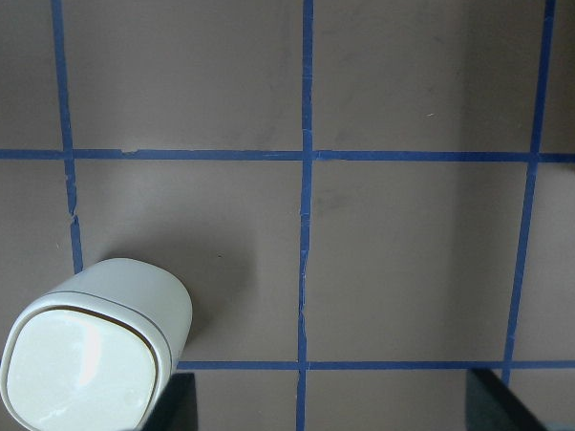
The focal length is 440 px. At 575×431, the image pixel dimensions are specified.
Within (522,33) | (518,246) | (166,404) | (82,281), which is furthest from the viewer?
(518,246)

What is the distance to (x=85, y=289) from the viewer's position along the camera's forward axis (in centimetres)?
37.0

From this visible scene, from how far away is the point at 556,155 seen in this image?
451mm

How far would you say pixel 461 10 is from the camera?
422 millimetres

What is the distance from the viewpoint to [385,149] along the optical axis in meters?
0.45

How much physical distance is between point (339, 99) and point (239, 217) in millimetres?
159

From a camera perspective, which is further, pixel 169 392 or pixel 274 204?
pixel 274 204

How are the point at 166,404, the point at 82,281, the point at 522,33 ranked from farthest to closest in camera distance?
the point at 522,33 → the point at 82,281 → the point at 166,404

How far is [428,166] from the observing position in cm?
45.5

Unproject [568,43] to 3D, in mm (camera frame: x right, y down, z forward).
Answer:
(278, -170, 428)

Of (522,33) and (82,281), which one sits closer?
(82,281)

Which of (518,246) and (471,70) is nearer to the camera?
(471,70)

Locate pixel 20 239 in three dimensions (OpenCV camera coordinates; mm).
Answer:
(-283, 25, 474)

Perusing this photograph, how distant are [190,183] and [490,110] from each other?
315 mm

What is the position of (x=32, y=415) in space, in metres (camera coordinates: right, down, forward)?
(-0.210, 0.165, 0.367)

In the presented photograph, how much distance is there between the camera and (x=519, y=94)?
0.44 meters

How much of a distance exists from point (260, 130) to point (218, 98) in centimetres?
5.1

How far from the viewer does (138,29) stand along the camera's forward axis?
428 millimetres

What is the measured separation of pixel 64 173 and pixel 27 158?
0.04m

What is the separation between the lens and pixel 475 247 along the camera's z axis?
0.47m

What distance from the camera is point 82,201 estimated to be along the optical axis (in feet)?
1.52

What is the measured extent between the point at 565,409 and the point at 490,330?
146mm

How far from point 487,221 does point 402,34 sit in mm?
212
